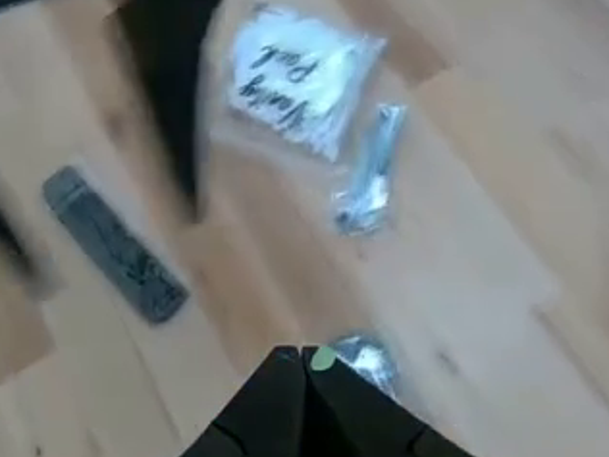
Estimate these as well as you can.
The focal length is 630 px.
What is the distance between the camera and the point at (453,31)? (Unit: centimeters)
41.3cm
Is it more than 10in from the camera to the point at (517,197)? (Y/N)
Y
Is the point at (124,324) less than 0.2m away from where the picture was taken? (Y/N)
N
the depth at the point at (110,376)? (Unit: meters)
0.348m
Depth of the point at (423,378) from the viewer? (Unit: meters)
0.337m
